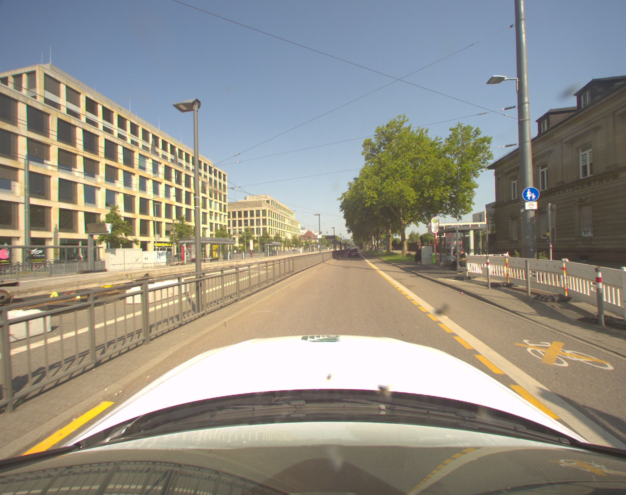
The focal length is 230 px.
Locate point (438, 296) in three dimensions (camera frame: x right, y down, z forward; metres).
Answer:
(3.86, 1.59, 7.48)

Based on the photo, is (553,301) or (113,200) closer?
(553,301)

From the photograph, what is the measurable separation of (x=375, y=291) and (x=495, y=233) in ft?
80.9

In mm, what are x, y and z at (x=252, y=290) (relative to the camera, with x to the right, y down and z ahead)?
(-2203, 1480, 7965)

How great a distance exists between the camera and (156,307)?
243 inches

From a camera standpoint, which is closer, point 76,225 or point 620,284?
point 620,284

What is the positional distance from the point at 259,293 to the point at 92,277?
1220 cm

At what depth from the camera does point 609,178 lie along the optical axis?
13865mm

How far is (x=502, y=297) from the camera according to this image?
267 inches

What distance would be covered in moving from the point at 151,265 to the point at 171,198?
31.9m

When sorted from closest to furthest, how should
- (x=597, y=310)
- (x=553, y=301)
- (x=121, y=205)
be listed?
(x=597, y=310) < (x=553, y=301) < (x=121, y=205)

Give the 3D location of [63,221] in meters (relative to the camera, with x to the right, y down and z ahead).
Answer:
(-31.93, -3.07, 29.48)

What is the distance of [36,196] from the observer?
27.3 metres

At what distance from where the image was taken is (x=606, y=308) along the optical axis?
4884 mm

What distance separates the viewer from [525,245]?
2100 cm

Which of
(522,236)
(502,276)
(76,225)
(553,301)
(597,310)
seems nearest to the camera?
(597,310)

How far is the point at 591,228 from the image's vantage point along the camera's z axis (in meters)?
15.3

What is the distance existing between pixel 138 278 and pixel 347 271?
44.6ft

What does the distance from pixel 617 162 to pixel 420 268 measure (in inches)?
485

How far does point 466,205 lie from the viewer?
102ft

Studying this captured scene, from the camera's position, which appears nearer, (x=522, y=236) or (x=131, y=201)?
(x=522, y=236)

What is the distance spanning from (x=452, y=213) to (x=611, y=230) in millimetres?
21698

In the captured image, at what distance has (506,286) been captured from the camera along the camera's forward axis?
8325 mm
